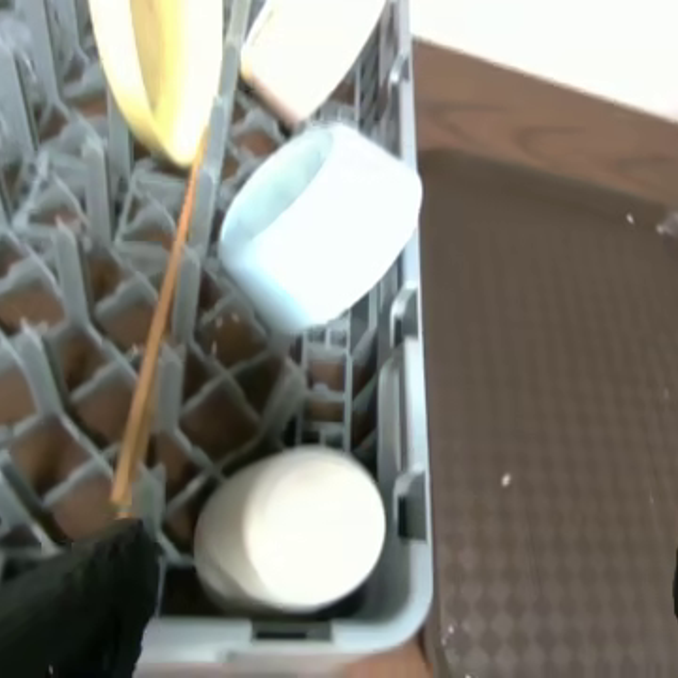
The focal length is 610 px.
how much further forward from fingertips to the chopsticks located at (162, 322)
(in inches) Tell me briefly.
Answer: About 8.7 in along the axis.
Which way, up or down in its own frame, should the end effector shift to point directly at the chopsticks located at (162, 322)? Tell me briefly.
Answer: The gripper should go down.
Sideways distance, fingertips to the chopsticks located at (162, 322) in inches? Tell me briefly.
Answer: Maybe 5.1 in left.
